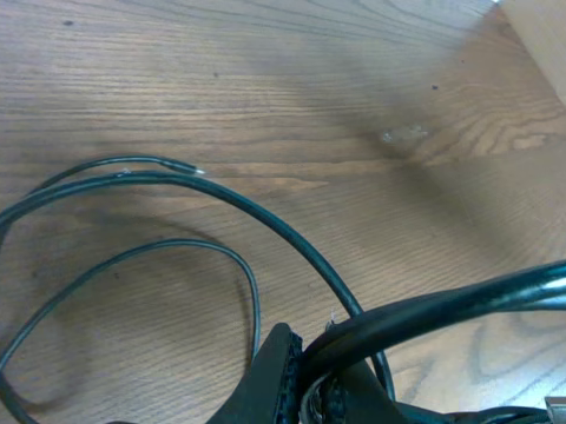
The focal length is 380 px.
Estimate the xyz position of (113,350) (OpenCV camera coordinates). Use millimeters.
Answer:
(-100, 83, 234)

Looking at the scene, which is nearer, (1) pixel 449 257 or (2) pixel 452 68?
(1) pixel 449 257

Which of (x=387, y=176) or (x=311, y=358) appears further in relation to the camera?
(x=387, y=176)

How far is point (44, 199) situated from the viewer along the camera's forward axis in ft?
0.830

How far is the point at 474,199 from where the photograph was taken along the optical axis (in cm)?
45.0

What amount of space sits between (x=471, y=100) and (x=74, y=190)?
1.735 feet

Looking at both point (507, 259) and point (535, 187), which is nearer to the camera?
point (507, 259)

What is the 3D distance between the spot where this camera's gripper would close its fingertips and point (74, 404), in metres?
0.184

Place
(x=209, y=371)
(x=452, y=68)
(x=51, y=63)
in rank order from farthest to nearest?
(x=452, y=68), (x=51, y=63), (x=209, y=371)

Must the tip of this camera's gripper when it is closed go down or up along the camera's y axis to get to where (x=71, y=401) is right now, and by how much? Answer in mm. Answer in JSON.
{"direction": "down", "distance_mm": 70}

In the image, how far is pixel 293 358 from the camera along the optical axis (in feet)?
0.261

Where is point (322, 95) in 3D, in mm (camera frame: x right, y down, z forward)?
(43, -125, 410)

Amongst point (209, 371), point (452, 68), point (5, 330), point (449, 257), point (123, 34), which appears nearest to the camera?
point (5, 330)

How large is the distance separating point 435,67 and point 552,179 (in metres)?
0.252

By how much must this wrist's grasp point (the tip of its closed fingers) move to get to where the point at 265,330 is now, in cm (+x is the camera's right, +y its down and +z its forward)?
(-1.8, 5.2, 18.2)

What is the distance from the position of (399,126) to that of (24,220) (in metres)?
0.373

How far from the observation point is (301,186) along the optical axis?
1.134 feet

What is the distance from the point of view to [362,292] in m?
0.325

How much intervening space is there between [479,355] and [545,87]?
0.612 metres

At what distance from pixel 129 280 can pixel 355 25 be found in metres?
0.426

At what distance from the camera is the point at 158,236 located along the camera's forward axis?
0.899 ft

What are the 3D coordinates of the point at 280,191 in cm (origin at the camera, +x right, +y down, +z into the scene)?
(-0.2, -1.8, 33.4)

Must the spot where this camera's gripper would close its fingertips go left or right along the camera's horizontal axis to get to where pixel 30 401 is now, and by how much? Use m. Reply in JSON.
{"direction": "left", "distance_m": 0.139}

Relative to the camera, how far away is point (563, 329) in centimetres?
41.9

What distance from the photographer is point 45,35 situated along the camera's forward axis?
0.303 metres

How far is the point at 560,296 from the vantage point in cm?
6.3

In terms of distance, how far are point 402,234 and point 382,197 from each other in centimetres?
4.3
